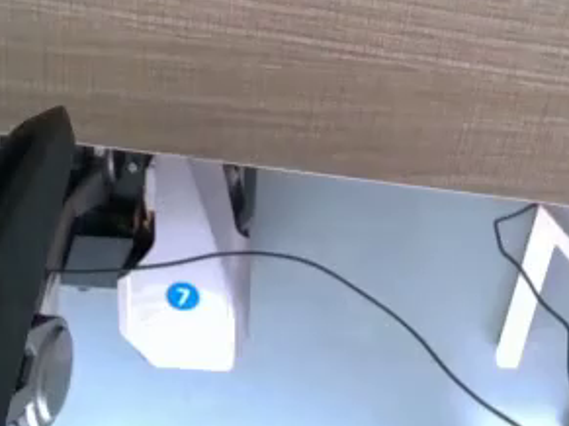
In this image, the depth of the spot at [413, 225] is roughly 119 centimetres.
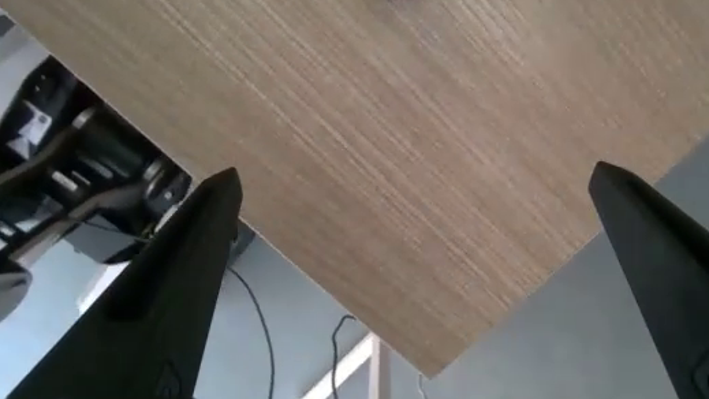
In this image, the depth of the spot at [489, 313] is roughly 28 centimetres.
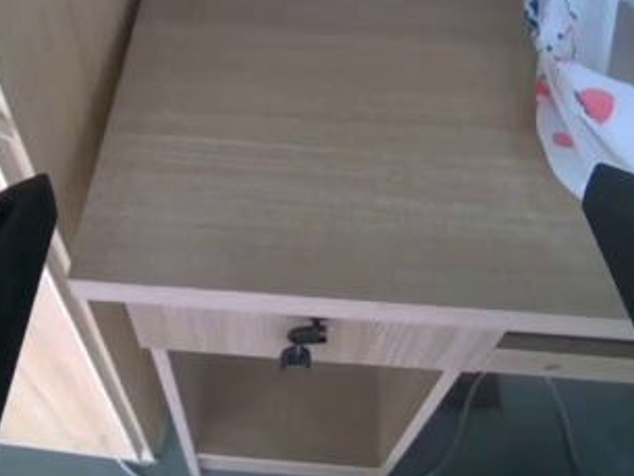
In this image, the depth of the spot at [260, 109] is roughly 54 centimetres.
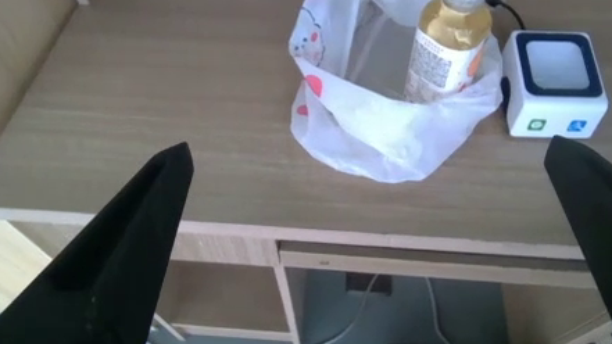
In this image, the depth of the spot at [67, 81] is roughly 57 centimetres.
